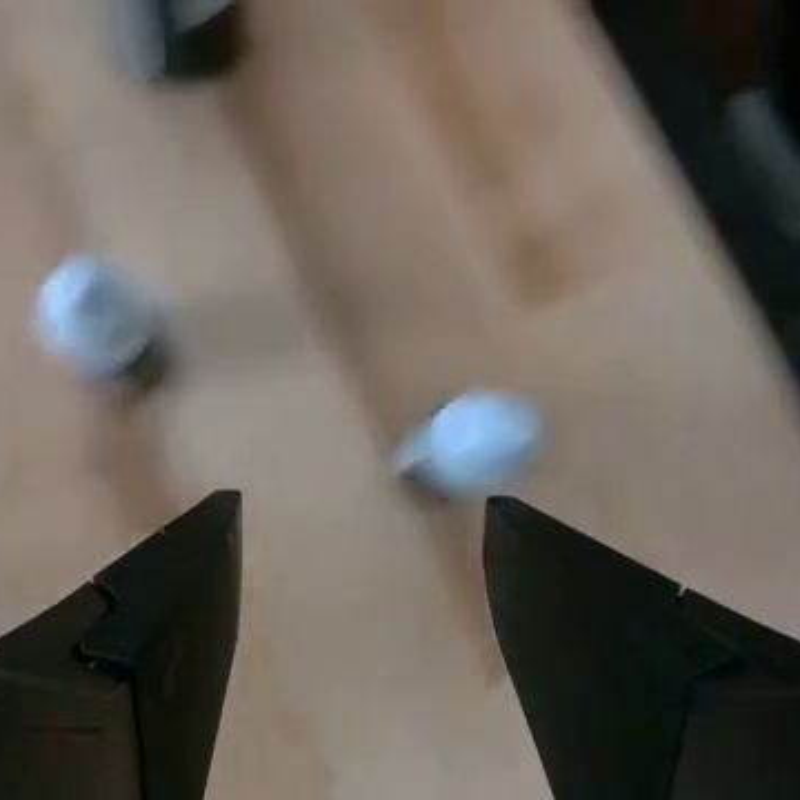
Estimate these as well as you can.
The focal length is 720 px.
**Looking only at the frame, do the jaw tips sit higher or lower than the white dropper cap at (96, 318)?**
The jaw tips are lower in the frame.

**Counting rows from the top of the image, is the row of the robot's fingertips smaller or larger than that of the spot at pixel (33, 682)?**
The row number is smaller for the robot's fingertips.

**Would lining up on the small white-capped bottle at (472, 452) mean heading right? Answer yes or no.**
Yes.

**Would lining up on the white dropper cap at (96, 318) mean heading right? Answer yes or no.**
No.

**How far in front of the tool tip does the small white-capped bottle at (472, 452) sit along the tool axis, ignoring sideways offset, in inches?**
Still 0.5 in.

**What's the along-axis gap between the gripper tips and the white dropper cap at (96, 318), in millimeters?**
Something like 17 mm.

